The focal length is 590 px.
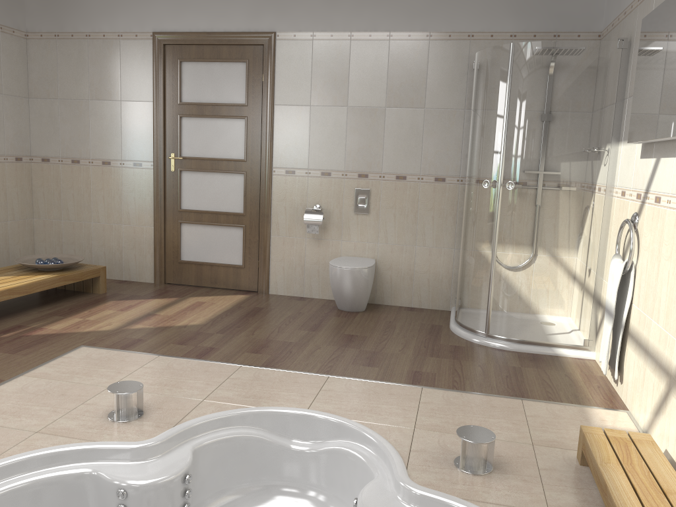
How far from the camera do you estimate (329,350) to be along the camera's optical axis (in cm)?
359

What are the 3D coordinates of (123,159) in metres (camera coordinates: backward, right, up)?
(-5.09, -1.86, 0.82)

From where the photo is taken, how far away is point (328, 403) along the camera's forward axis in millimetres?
2802

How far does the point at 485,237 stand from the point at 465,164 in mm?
902

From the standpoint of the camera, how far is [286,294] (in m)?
4.95

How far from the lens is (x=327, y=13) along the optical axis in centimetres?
455

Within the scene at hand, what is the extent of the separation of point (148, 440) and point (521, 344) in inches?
94.2

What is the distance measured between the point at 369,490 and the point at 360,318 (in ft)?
7.25

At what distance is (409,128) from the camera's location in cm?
454

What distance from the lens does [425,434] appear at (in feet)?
8.28

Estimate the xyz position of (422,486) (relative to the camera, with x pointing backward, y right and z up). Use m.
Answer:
(-2.08, 0.30, -0.83)

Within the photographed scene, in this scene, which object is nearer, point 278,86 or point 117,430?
point 117,430

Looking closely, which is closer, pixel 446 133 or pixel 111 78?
pixel 446 133

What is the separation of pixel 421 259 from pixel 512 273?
1067 mm

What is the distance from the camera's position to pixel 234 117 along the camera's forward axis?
4.83 meters

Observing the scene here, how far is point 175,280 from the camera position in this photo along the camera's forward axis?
5.17 m

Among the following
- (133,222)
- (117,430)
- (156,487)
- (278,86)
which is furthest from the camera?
(133,222)

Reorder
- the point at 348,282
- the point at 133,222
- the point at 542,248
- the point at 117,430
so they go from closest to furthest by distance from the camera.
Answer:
the point at 117,430, the point at 542,248, the point at 348,282, the point at 133,222

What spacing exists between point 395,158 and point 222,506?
2.92m

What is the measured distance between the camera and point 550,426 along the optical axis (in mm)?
2664

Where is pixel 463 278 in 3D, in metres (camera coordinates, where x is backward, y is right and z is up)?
(-4.04, 0.86, -0.18)

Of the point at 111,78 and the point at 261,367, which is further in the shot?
the point at 111,78

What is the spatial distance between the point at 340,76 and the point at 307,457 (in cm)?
304
